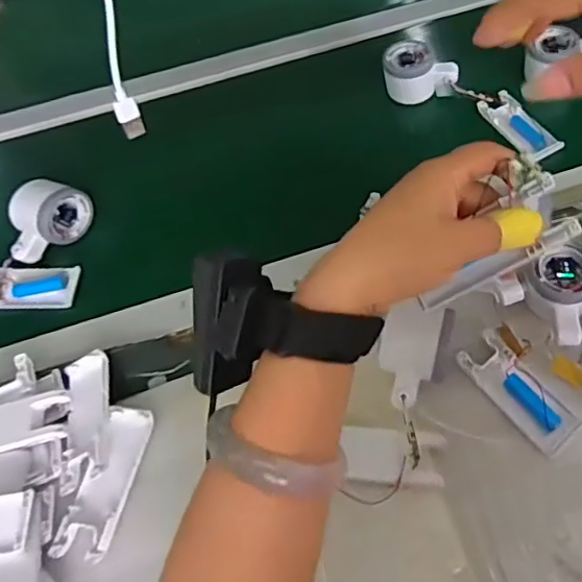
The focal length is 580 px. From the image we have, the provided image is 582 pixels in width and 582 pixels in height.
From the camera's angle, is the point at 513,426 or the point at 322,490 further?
the point at 513,426

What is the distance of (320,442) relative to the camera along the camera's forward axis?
30.9 cm

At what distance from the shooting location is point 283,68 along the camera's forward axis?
822 mm

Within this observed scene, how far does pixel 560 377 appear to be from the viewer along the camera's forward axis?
0.447 meters

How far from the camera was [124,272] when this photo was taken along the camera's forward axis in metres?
0.807

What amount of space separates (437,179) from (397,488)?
0.241 meters

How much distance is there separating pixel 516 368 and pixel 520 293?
60 mm

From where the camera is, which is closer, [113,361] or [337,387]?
[337,387]

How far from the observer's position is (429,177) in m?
0.300

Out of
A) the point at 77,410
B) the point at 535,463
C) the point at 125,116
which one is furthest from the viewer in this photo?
the point at 77,410

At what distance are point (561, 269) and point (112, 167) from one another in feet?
1.881

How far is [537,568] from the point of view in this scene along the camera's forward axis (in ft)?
1.333

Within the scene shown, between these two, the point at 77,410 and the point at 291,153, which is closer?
the point at 77,410

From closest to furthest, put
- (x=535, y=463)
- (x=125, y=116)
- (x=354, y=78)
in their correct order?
(x=125, y=116)
(x=535, y=463)
(x=354, y=78)

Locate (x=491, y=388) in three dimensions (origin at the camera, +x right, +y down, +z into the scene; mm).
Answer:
(162, 76, 462)

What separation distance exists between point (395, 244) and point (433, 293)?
5.8cm

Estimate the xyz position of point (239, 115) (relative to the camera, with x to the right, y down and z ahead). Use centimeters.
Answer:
(-7.1, -25.6, 83.5)

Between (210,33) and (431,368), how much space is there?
59.9 cm

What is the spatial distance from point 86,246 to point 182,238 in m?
0.118

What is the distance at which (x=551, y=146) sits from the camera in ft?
1.847

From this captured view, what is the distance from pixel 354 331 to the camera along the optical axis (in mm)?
306

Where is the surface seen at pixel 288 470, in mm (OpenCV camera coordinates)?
(2, 82, 300)

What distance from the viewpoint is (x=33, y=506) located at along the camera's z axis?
0.500 metres
